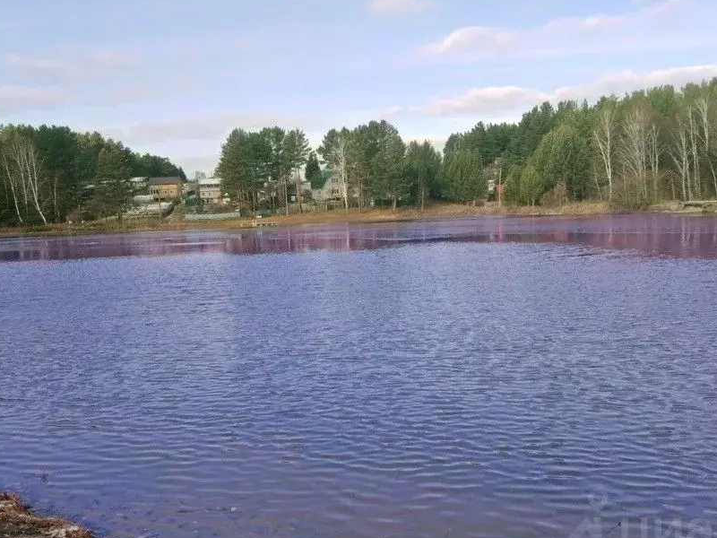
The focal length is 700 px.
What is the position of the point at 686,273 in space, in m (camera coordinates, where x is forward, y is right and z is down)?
(30.85, 14.81, 0.18)

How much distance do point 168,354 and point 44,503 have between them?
32.9 feet

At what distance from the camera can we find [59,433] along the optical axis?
13252 millimetres

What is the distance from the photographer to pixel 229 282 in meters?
38.2

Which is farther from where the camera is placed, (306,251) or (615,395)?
(306,251)

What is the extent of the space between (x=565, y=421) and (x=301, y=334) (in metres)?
11.4

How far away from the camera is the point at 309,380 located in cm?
1600

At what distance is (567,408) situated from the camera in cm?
1261

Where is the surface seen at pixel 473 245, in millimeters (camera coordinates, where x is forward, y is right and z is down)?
(58750, 9767, -1996)

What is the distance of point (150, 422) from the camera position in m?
13.6

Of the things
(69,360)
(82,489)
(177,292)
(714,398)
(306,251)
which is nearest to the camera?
(82,489)

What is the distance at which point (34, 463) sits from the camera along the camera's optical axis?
38.5 feet

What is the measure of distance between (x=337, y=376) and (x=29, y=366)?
9.10m

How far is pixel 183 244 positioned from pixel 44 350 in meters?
60.4

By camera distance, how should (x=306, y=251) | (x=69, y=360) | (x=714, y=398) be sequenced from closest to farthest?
(x=714, y=398) < (x=69, y=360) < (x=306, y=251)

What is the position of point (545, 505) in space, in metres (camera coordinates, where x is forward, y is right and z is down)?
(8.71, 2.39, 3.02)

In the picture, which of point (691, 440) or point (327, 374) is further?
point (327, 374)

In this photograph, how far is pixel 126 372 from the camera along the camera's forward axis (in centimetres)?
1806

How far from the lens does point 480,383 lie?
578 inches

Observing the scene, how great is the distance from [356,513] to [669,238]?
49403mm

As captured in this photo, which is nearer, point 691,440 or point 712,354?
point 691,440

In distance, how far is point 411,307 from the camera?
26103 millimetres

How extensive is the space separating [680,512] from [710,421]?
3712 mm
